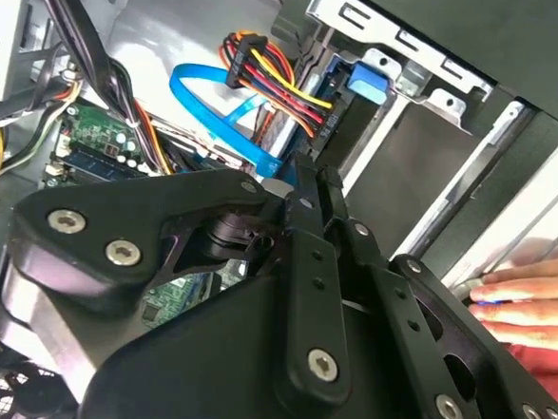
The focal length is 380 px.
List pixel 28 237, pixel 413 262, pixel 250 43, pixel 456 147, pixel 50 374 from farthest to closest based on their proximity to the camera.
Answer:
pixel 50 374 → pixel 456 147 → pixel 250 43 → pixel 413 262 → pixel 28 237

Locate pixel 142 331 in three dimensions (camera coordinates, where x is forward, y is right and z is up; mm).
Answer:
(70, -25, -22)

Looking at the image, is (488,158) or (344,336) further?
(488,158)

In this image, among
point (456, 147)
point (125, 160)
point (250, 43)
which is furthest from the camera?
point (125, 160)

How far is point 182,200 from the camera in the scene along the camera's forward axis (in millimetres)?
91

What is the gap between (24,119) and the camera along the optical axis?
0.321m

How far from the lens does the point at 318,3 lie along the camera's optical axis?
13.9 centimetres

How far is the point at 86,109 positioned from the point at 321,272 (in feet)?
0.973

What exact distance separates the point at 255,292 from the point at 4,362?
0.369 meters

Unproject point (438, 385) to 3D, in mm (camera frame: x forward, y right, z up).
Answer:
(69, 30, -33)

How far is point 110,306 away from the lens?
0.220 feet

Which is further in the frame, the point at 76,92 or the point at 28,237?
the point at 76,92

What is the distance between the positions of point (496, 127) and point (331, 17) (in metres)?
0.087

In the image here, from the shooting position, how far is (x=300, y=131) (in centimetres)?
18.3

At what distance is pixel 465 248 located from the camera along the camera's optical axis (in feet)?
0.600

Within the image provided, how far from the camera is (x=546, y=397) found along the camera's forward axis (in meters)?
0.085

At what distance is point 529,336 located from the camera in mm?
352

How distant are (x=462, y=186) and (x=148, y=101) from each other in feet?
0.854

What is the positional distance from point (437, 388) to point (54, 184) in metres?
0.364

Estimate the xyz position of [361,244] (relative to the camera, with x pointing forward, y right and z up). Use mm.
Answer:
(117, 26, -11)

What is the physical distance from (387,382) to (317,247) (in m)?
0.034

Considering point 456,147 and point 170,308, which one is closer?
point 456,147

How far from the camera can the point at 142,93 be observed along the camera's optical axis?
0.319 meters
